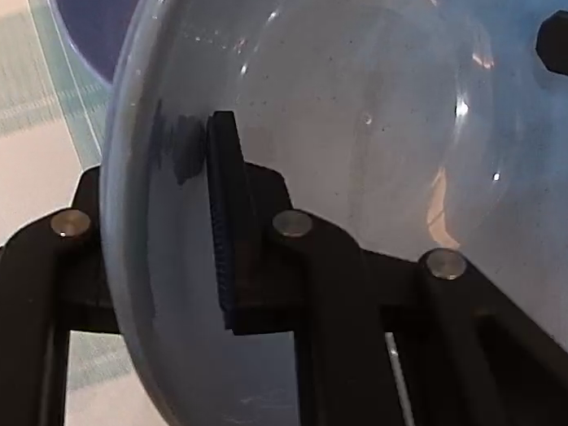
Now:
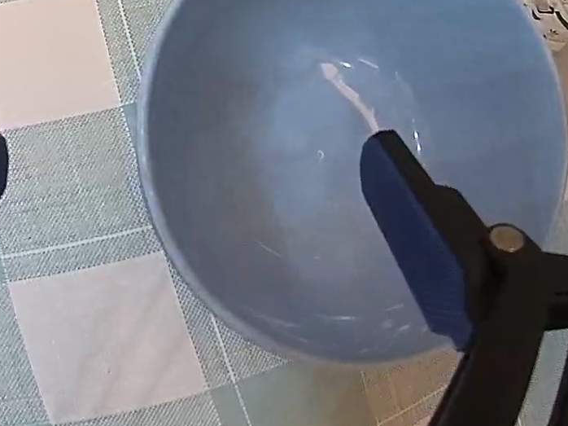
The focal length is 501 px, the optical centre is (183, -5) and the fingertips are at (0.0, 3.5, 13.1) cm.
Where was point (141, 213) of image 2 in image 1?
[45, 88]
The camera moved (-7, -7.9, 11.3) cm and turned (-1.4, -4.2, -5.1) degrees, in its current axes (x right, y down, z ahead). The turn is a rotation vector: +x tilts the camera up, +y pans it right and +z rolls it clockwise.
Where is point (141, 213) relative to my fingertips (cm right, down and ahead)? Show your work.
Match in image 1: (45, 88)
Lens distortion: too large to triangulate
Estimated depth ≈ 27.0 cm
Right of the camera ≈ -2.4 cm
Down from the camera ≈ 12.6 cm
Offset = (right, down, depth) - fingertips = (-2.4, 12.6, 27.0) - (0.0, 3.5, 13.1) = (-2.4, 9.1, 13.9) cm
Would closing now pinch that exact spot? no
